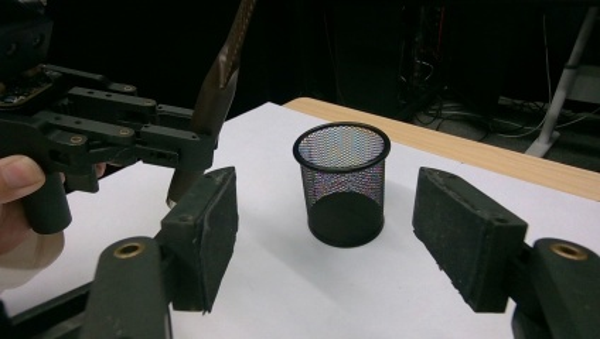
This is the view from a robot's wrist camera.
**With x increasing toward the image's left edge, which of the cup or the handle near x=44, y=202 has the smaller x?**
the cup

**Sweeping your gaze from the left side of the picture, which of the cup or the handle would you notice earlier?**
the handle

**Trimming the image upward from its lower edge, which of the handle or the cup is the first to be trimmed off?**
the handle

